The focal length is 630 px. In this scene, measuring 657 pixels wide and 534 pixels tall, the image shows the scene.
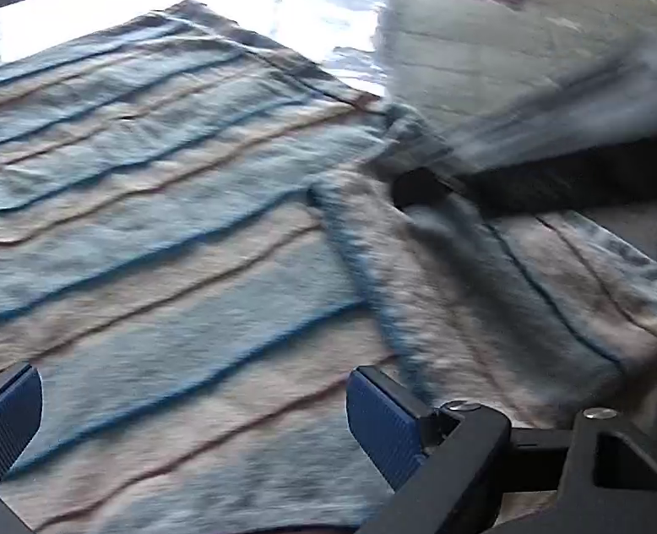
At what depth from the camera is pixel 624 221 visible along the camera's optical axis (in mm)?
252

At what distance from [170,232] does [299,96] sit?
11.7 centimetres

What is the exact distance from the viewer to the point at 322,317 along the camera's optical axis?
208 millimetres

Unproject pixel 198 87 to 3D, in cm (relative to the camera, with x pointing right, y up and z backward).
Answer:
(-6.9, 9.8, -32.6)

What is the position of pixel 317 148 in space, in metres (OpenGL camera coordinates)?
(-0.004, 0.053, -0.281)

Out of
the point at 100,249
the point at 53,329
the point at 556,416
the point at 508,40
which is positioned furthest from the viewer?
the point at 508,40

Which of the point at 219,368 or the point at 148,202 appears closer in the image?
the point at 219,368

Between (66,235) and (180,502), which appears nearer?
(180,502)

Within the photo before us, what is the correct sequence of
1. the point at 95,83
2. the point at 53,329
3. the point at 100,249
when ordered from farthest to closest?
the point at 95,83 → the point at 100,249 → the point at 53,329

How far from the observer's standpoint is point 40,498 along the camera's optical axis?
151mm

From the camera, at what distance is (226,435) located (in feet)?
0.563

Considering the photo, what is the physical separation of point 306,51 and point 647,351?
271mm

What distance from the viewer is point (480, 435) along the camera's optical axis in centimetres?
10.1

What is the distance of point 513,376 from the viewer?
190mm

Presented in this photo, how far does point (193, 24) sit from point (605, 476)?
38.3 cm

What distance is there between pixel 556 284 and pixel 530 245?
0.065 ft

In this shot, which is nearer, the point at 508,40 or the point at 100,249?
the point at 100,249

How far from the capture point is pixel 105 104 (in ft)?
1.042

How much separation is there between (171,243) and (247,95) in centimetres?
11.6

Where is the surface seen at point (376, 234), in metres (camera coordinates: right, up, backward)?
(0.018, 0.012, -0.231)

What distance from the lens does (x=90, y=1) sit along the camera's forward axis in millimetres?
456

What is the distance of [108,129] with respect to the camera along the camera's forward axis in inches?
11.72

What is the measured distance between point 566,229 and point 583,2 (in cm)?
34.6
